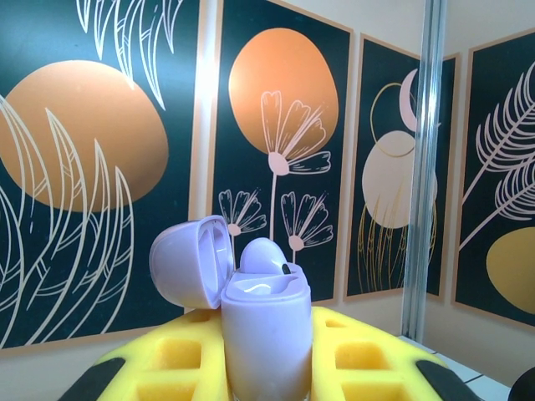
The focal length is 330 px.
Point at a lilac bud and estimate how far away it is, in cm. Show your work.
Location: (262, 253)
Edge pixels: (241, 255), (283, 256)
Size in pixels = sqrt((283 - 241)^2 + (256 - 255)^2) = 42 px
Real size: about 1.1 cm
Distance from the camera = focal length * real size / size in pixels = 330 * 1.1 / 42 = 8.6 cm
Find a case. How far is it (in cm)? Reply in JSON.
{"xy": [266, 334], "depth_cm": 6.6}
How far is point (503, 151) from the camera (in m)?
0.73
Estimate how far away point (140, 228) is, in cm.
54.4
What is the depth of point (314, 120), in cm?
71.0
